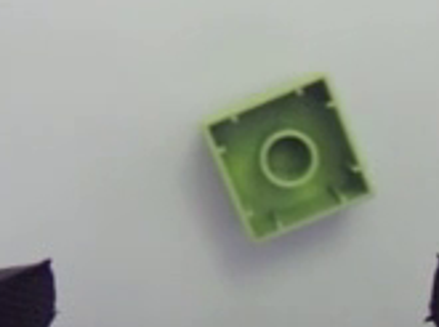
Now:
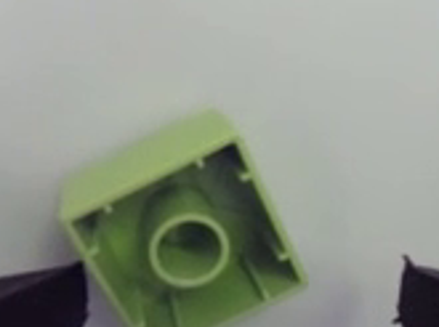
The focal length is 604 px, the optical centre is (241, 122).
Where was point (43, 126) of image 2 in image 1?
[185, 75]
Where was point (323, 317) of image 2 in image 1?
[388, 254]
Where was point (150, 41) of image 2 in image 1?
[265, 19]
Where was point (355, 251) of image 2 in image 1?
[415, 198]
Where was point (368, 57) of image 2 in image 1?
[425, 42]
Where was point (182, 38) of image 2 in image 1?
[288, 19]
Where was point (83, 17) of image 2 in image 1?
[219, 0]
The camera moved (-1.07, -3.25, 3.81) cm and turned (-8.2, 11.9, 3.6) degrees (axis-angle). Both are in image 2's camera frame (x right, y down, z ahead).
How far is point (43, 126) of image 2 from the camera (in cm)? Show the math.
Same point in image 1: (185, 75)
Lens distortion: too large to triangulate
Depth by eye ≈ 10.7 cm
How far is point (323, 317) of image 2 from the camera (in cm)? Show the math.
Same point in image 1: (388, 254)
Lens distortion: too large to triangulate
Depth by eye ≈ 12.9 cm
